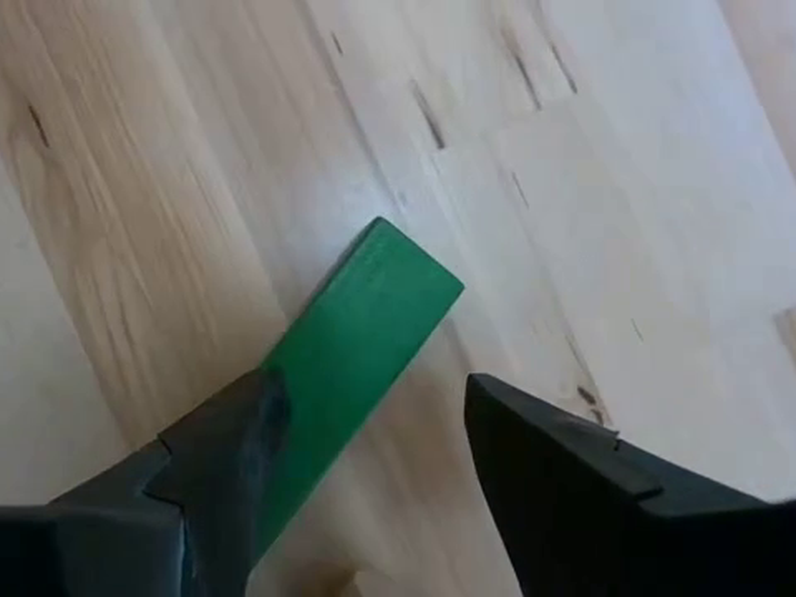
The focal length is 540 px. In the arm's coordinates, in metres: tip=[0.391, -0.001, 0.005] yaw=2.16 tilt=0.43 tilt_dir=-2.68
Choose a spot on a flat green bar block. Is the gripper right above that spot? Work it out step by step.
Flat green bar block: at (392, 312)
Spot straight below the gripper: (375, 391)
Gap right in the image ≈ 0.003 m
Gap up in the image ≈ 0.016 m
Image right, in the arm's axes = (cos(yaw), sin(yaw)) = (cos(2.16), sin(2.16)) = (-0.556, 0.831)
Image up, in the arm's axes = (-sin(yaw), cos(yaw)) = (-0.831, -0.556)
Move = gap right × image right + gap up × image up = 0.003 × (-0.556, 0.831) + 0.016 × (-0.831, -0.556) = (-0.015, -0.006) m
Goal = tip + move = (0.391, -0.001) + (-0.015, -0.006) = (0.376, -0.007) m
Distance to move = √((-0.015)² + (-0.006)²) = 0.016 m
Lined up (within 0.02 m)? 0.016 < 0.02, so yes
